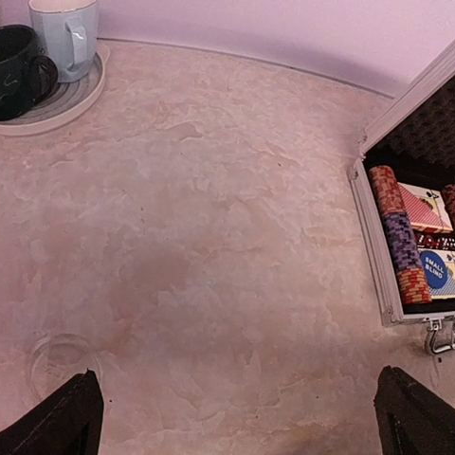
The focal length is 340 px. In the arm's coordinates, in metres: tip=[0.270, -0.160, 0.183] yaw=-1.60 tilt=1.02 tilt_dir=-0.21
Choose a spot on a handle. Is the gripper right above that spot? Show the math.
Handle: pixel (448, 334)
Going straight down, the gripper lands at: (177, 402)
Gap right in the image: about 0.306 m
Gap up in the image: about 0.049 m
Image right, in the arm's axes = (cos(yaw), sin(yaw)) = (cos(-1.60), sin(-1.60)) = (-0.029, -1.000)
Image up, in the arm's axes = (-sin(yaw), cos(yaw)) = (1.000, -0.029)
Move = gap right * image right + gap up * image up = 0.306 * (-0.029, -1.000) + 0.049 * (1.000, -0.029) = (0.040, -0.307) m
Target = tip + move = (0.270, -0.160) + (0.040, -0.307) = (0.310, -0.467) m
Length of the move = sqrt(0.040^2 + (-0.307)^2) = 0.310 m
Lined up (within 0.02 m)? 0.310 >= 0.02, so no
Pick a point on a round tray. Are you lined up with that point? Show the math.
Round tray: pixel (63, 104)
Going straight down, the gripper lands at: (177, 402)
Gap right in the image: about -0.160 m
Gap up in the image: about 0.301 m
Image right, in the arm's axes = (cos(yaw), sin(yaw)) = (cos(-1.60), sin(-1.60)) = (-0.029, -1.000)
Image up, in the arm's axes = (-sin(yaw), cos(yaw)) = (1.000, -0.029)
Move = gap right * image right + gap up * image up = -0.160 * (-0.029, -1.000) + 0.301 * (1.000, -0.029) = (0.306, 0.151) m
Target = tip + move = (0.270, -0.160) + (0.306, 0.151) = (0.576, -0.009) m
Length of the move = sqrt(0.306^2 + 0.151^2) = 0.341 m
Lined up (within 0.02 m)? 0.341 >= 0.02, so no
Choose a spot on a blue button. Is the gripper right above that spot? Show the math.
Blue button: pixel (438, 268)
Going straight down, the gripper lands at: (177, 402)
Gap right in the image: about 0.292 m
Gap up in the image: about 0.127 m
Image right, in the arm's axes = (cos(yaw), sin(yaw)) = (cos(-1.60), sin(-1.60)) = (-0.029, -1.000)
Image up, in the arm's axes = (-sin(yaw), cos(yaw)) = (1.000, -0.029)
Move = gap right * image right + gap up * image up = 0.292 * (-0.029, -1.000) + 0.127 * (1.000, -0.029) = (0.119, -0.296) m
Target = tip + move = (0.270, -0.160) + (0.119, -0.296) = (0.389, -0.456) m
Length of the move = sqrt(0.119^2 + (-0.296)^2) = 0.319 m
Lined up (within 0.02 m)? 0.319 >= 0.02, so no
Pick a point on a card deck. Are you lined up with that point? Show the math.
Card deck: pixel (422, 204)
Going straight down, the gripper lands at: (177, 402)
Gap right in the image: about 0.301 m
Gap up in the image: about 0.220 m
Image right, in the arm's axes = (cos(yaw), sin(yaw)) = (cos(-1.60), sin(-1.60)) = (-0.029, -1.000)
Image up, in the arm's axes = (-sin(yaw), cos(yaw)) = (1.000, -0.029)
Move = gap right * image right + gap up * image up = 0.301 * (-0.029, -1.000) + 0.220 * (1.000, -0.029) = (0.211, -0.307) m
Target = tip + move = (0.270, -0.160) + (0.211, -0.307) = (0.481, -0.467) m
Length of the move = sqrt(0.211^2 + (-0.307)^2) = 0.373 m
Lined up (within 0.02 m)? 0.373 >= 0.02, so no
